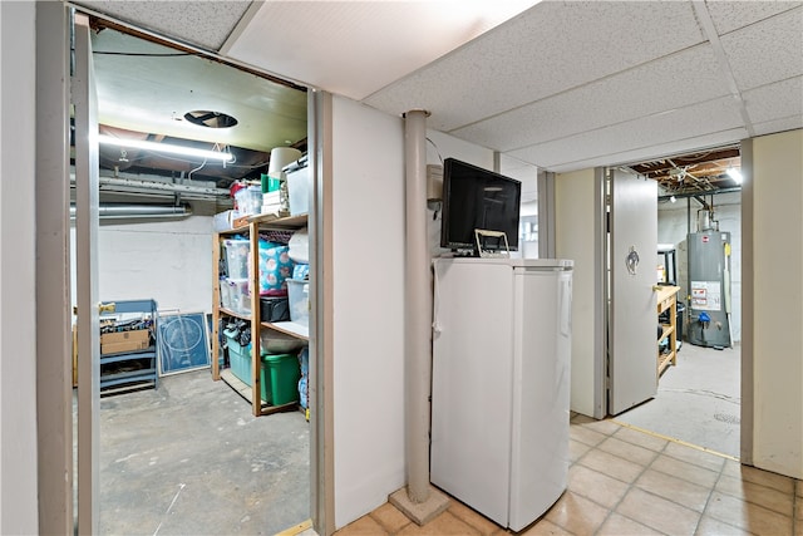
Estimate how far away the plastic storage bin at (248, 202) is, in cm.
331.8
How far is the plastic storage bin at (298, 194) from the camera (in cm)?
254.3
